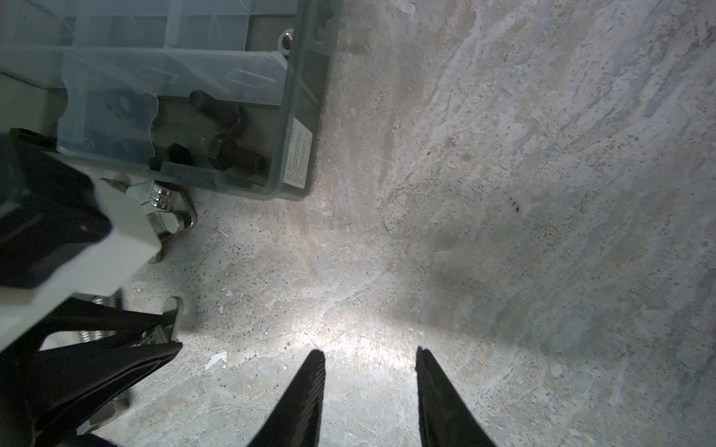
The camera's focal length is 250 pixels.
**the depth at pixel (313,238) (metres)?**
Seen from the camera, pixel (313,238) lies at a depth of 0.177m.

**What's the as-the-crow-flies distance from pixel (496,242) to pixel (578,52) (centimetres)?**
The actual distance between pixel (496,242) and pixel (578,52) is close to 11.4cm.

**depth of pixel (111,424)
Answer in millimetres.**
Relative to the camera, pixel (111,424) sits at a depth of 206mm.

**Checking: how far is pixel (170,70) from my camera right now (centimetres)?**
The range from the camera to pixel (170,70) is 16.0cm.

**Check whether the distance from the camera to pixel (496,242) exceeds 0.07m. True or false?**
true

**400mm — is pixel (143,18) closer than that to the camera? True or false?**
true

